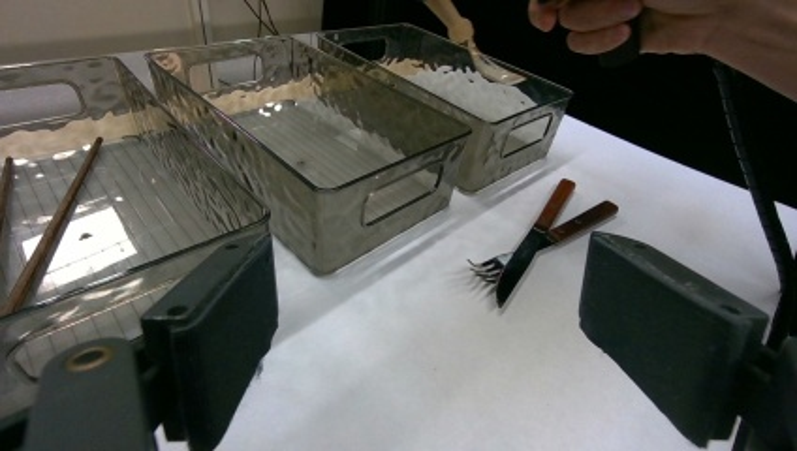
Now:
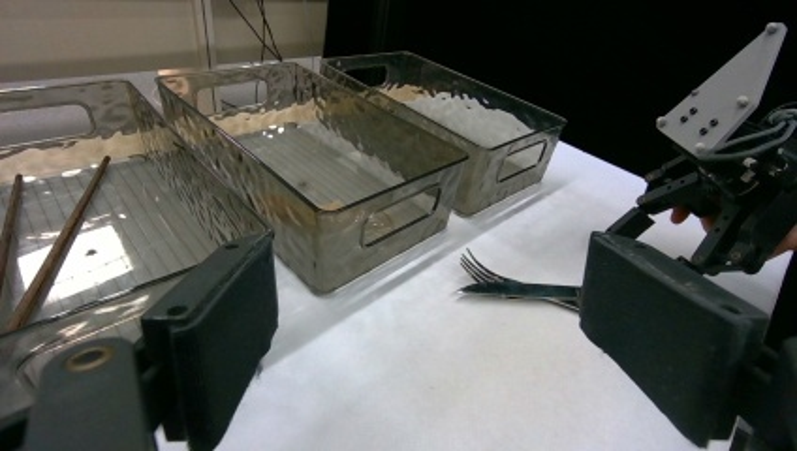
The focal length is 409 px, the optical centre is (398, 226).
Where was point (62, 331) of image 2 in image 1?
[53, 316]
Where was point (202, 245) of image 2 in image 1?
[198, 226]
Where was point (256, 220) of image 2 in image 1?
[252, 200]
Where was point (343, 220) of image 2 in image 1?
[342, 199]
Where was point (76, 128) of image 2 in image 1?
[65, 109]
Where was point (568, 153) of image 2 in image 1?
[574, 126]
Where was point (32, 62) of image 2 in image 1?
[24, 43]
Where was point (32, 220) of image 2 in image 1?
[25, 204]
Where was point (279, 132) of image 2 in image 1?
[276, 110]
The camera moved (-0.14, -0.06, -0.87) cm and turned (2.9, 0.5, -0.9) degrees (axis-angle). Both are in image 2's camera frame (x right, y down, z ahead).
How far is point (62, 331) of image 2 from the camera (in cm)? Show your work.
Match in image 1: (53, 316)
Lens distortion: small
Without the rotation = (53, 316) rotated by (-2.9, -0.5, 0.9) degrees = (41, 333)
Parallax in x = 41 - 62 = -21 px
Pixels from centre = 41 - 398 = -357 px
Depth = (focal length * move right - pixels from centre * move ahead) / parallax = (409 * (-0.14) - (-357) * (-0.87)) / (-21) = (-57.26 - 310.59) / (-21) = -367.85 / (-21) = 17.5 cm
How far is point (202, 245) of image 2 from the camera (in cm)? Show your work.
Match in image 1: (198, 226)
Lens distortion: small
Without the rotation = (198, 226) rotated by (-2.9, -0.5, 0.9) degrees = (193, 244)
Parallax in x = 193 - 202 = -9 px, too small to triangulate
Depth by eye ≈ 31.2 cm
